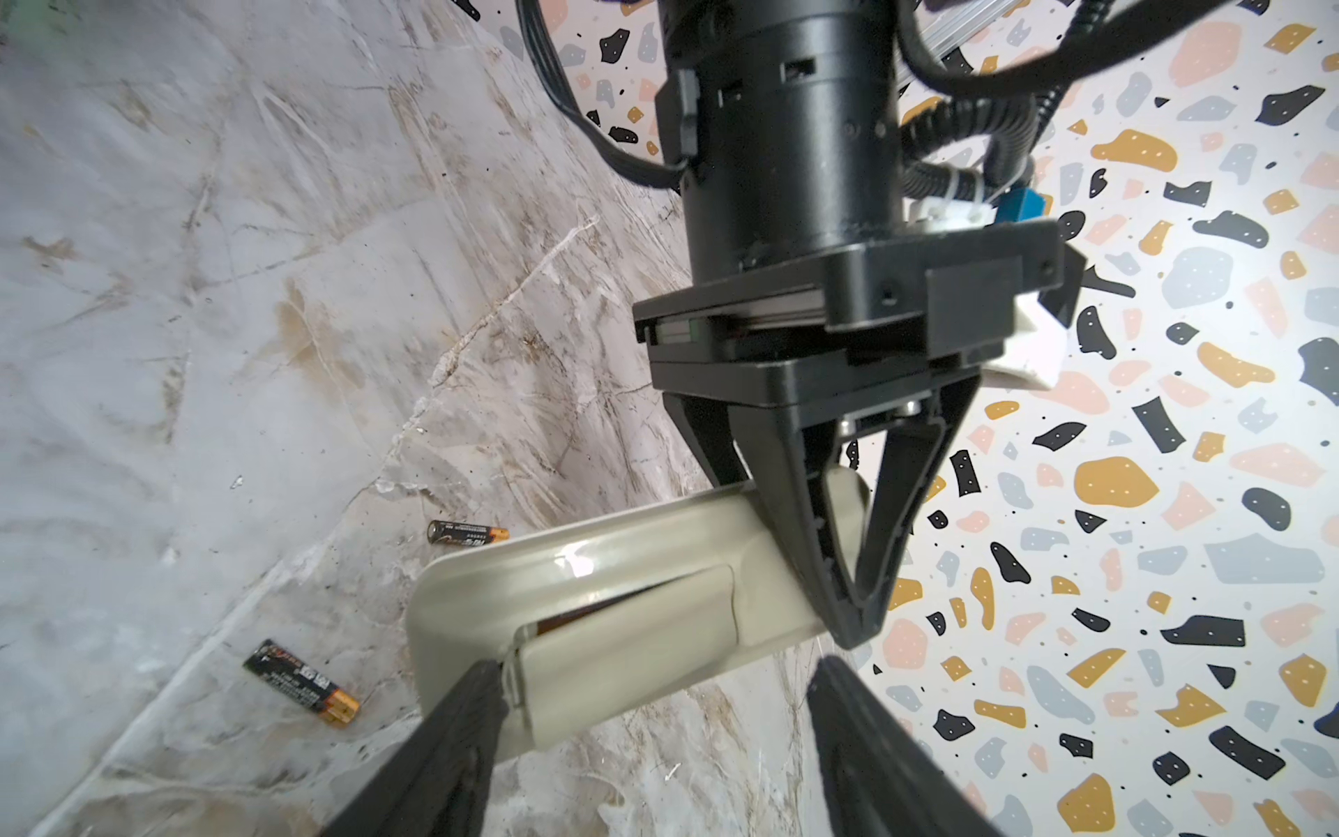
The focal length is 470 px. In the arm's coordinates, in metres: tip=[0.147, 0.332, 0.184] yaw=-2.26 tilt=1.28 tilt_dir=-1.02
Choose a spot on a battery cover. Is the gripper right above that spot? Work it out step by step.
Battery cover: pixel (623, 642)
Where the gripper would land: (570, 698)
Error right in the picture ~ 0.007 m
Error up in the picture ~ 0.011 m
Picture right, in the arm's axes = (cos(yaw), sin(yaw)) = (cos(-2.26), sin(-2.26)) = (-0.636, -0.772)
Picture up, in the arm's axes = (-sin(yaw), cos(yaw)) = (0.772, -0.636)
Move = error right * picture right + error up * picture up = 0.007 * (-0.636, -0.772) + 0.011 * (0.772, -0.636) = (0.004, -0.012) m
Target = tip + move = (0.147, 0.332) + (0.004, -0.012) = (0.151, 0.320) m
Length of the move = sqrt(0.004**2 + (-0.012)**2) = 0.013 m
Lined up (within 0.02 m)? 0.013 < 0.02, so yes
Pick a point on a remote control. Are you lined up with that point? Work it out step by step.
Remote control: pixel (616, 559)
Where the gripper would land: (570, 698)
Error right in the picture ~ -0.001 m
Error up in the picture ~ 0.026 m
Picture right, in the arm's axes = (cos(yaw), sin(yaw)) = (cos(-2.26), sin(-2.26)) = (-0.636, -0.772)
Picture up, in the arm's axes = (-sin(yaw), cos(yaw)) = (0.772, -0.636)
Move = error right * picture right + error up * picture up = -0.001 * (-0.636, -0.772) + 0.026 * (0.772, -0.636) = (0.021, -0.016) m
Target = tip + move = (0.147, 0.332) + (0.021, -0.016) = (0.168, 0.316) m
Length of the move = sqrt(0.021**2 + (-0.016)**2) = 0.026 m
Lined up (within 0.02 m)? 0.026 >= 0.02, so no
